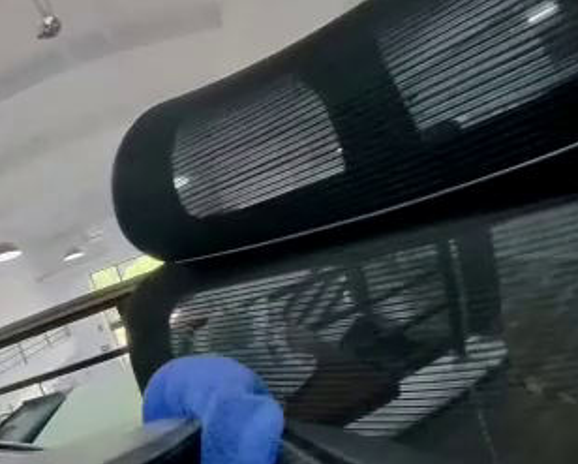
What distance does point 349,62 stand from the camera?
17.5cm

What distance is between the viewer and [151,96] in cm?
374.2

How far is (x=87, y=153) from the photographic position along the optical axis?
400.1 cm

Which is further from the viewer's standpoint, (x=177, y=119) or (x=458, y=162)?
(x=177, y=119)

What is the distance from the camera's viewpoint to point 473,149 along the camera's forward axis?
13.6cm

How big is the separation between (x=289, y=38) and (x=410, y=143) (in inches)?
99.19

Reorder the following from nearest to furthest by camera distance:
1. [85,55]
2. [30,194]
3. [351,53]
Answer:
[351,53] → [85,55] → [30,194]

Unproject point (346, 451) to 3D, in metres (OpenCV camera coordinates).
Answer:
(0.018, 0.059, 0.065)

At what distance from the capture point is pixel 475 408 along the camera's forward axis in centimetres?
13.2

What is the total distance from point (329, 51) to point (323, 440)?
0.710 feet

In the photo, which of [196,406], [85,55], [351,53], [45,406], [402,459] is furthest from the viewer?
[85,55]

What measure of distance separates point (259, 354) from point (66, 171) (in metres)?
5.554

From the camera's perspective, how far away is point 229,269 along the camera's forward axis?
0.684 ft

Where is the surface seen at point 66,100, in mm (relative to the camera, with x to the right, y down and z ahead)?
(-2765, -1850, 2918)

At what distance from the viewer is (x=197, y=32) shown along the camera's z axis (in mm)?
3141

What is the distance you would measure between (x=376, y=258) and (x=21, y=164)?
17.529ft

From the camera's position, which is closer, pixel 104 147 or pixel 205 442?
pixel 205 442

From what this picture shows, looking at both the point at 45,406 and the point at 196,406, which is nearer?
the point at 196,406

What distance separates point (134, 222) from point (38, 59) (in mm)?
3749

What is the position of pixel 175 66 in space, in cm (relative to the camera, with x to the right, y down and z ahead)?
(-143.7, -230.3, 348.3)

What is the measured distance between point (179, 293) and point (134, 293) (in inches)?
2.44

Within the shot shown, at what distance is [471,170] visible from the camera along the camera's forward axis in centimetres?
13.7

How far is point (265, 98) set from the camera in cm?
19.6
